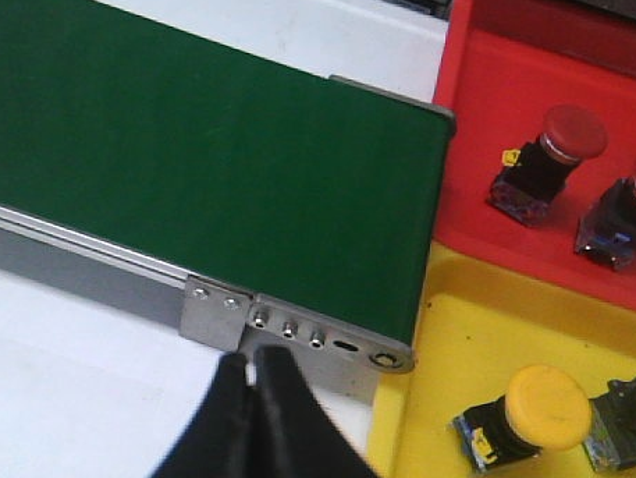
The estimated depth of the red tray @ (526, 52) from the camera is 21.1 in.
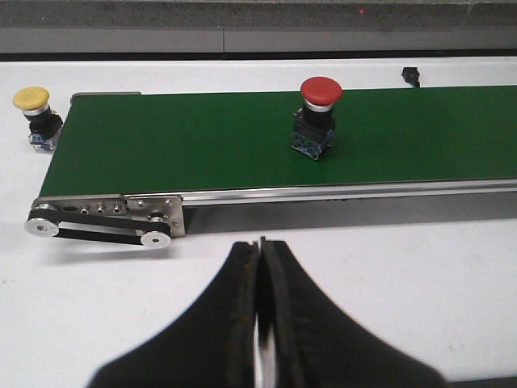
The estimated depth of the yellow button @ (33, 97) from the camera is 17.7 in.
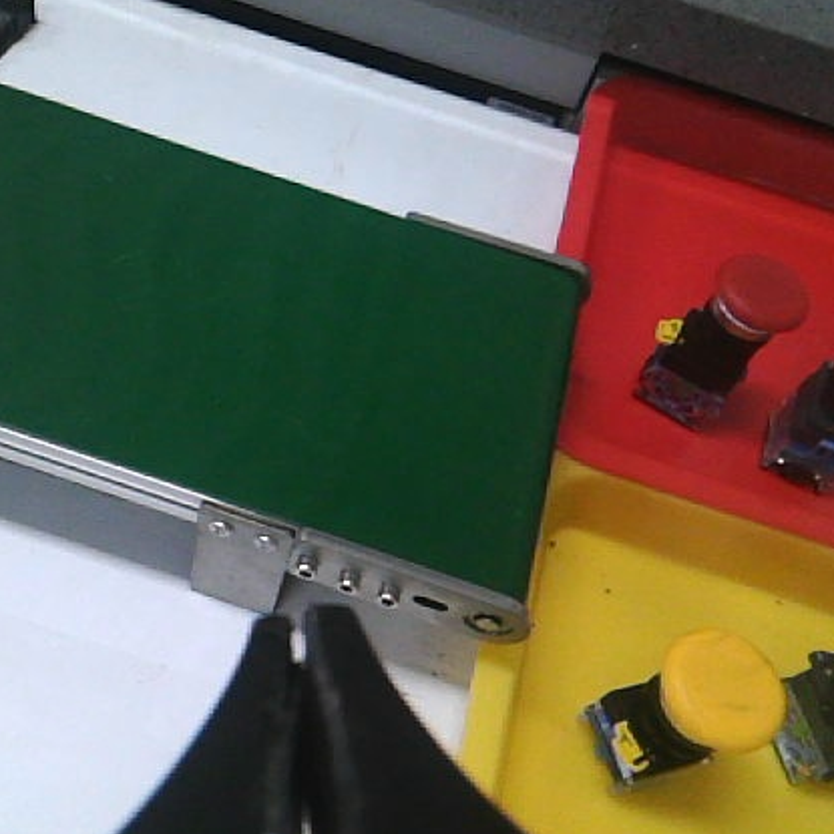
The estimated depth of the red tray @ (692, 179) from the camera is 21.1 in.
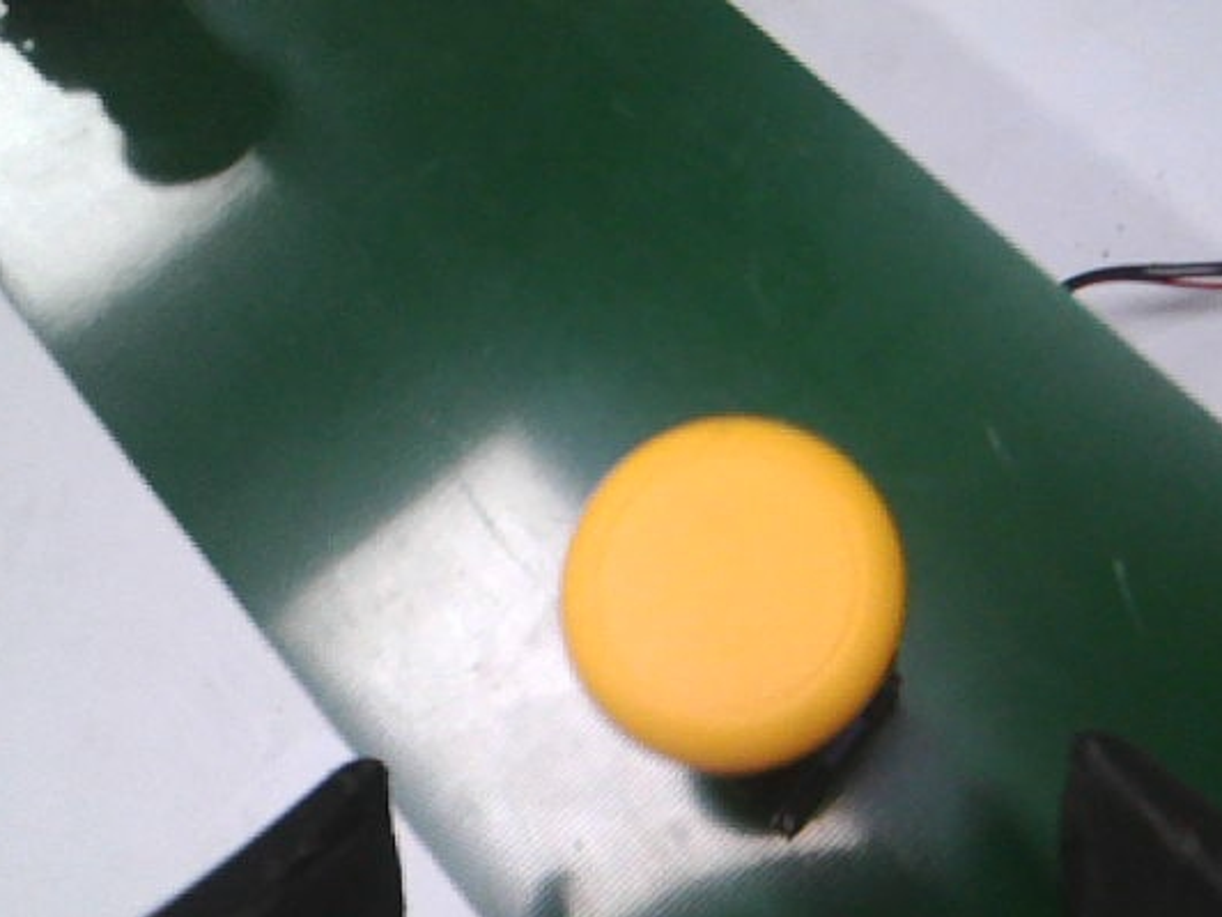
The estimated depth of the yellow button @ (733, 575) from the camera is 4.8 in.
